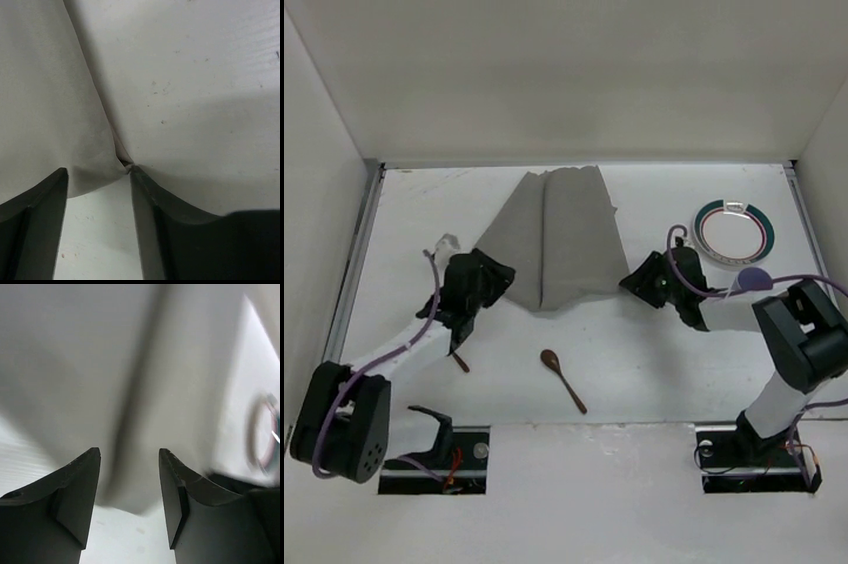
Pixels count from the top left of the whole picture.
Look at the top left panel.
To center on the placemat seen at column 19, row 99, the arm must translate left.
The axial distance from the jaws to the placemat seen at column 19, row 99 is 89 mm.
